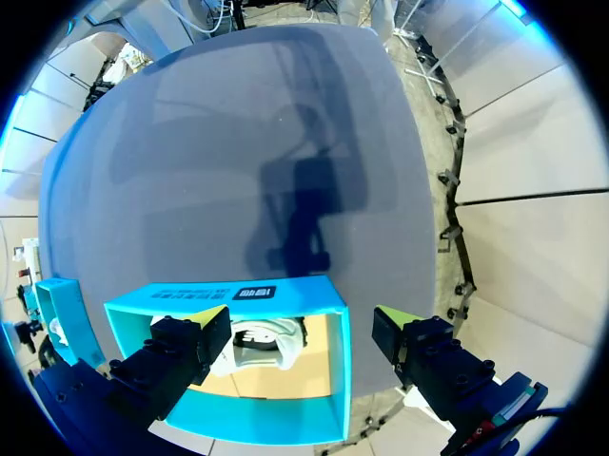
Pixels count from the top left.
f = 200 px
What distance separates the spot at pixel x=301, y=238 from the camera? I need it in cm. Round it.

34 centimetres

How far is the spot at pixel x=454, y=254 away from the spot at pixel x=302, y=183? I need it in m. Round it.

1.41 metres

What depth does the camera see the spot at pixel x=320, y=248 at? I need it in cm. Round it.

34 centimetres

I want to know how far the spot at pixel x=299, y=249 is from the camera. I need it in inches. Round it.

13 inches

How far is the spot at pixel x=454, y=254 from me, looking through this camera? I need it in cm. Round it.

117 centimetres

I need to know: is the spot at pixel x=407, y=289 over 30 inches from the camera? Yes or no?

no

